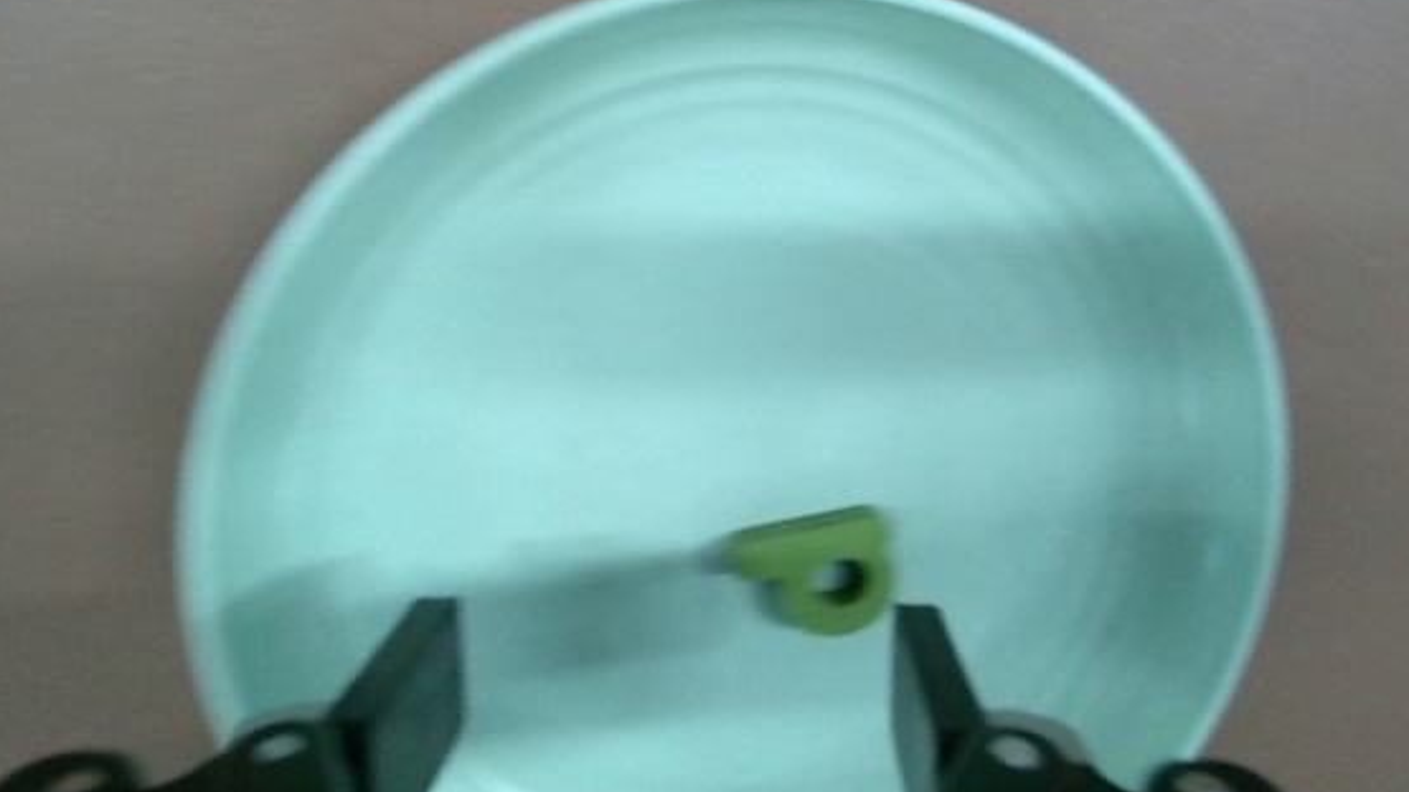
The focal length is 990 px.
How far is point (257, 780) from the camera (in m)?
0.11
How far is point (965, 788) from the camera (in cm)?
10.6
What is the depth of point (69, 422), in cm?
17.4
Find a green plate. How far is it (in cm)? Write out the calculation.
Position in the image: (722, 255)
Endpoints: (191, 434), (1283, 434)
Size in pixels = 1283 - 191 = 1092 px
Physical size ≈ 19.3 cm
Distance = focal length · physical size / size in pixels = 990 · 19.3 / 1092 = 17.5 cm
